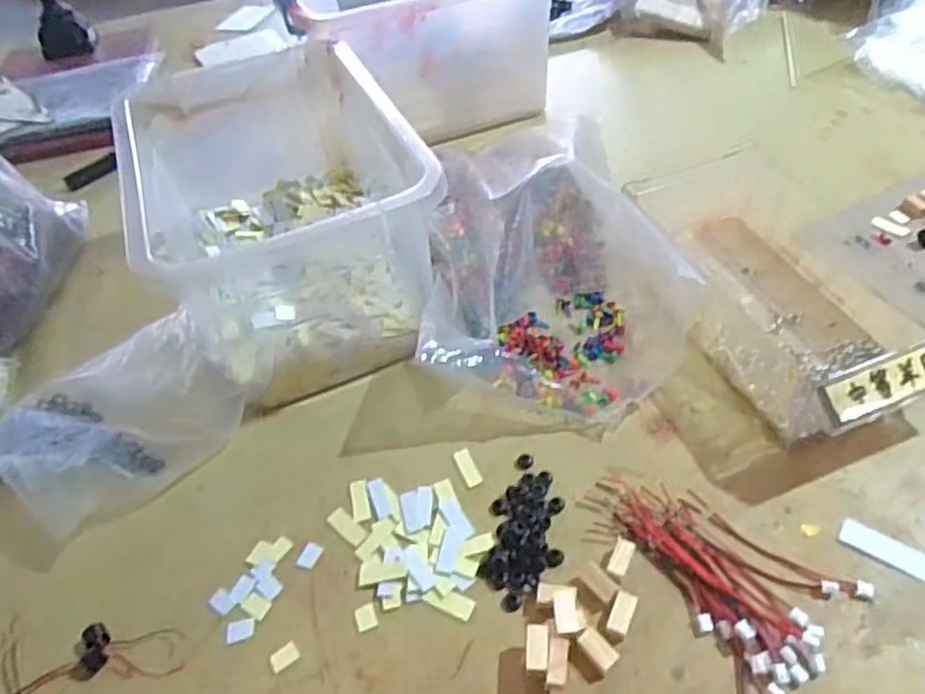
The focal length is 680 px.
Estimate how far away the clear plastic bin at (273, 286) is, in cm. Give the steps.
Edges: (280, 50), (277, 405)
Real size ≈ 27.5 cm
Apparent size = √((280 − 277)² + (405 − 50)²) = 355 px
Depth = focal length × real size ÷ apparent size = 680 × 27.5 ÷ 355 = 52.7 cm
